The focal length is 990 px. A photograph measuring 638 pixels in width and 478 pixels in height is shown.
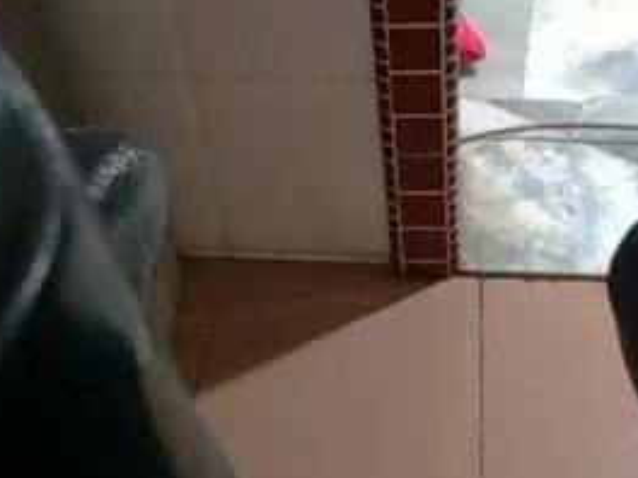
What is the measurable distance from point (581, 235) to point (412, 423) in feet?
0.973

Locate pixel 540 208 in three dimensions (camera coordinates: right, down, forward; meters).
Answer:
(0.250, -0.035, 1.108)

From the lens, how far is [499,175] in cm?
115.0

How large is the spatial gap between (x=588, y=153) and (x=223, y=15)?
0.502 m

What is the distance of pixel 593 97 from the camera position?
122.7 centimetres

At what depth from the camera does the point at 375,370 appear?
99.0cm

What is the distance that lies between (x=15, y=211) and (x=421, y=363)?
0.946 metres

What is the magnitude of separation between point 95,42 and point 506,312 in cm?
49.5

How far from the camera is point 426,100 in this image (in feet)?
2.973

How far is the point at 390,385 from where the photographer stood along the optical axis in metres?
0.977

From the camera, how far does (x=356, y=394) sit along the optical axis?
0.972 metres

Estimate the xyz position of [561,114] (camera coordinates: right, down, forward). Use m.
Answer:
(0.302, -0.156, 1.212)

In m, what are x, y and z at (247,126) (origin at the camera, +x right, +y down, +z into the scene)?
(-0.071, -0.113, 0.973)

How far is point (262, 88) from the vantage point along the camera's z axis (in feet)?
3.070

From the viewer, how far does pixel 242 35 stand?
0.897 meters

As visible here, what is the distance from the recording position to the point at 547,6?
1.373m
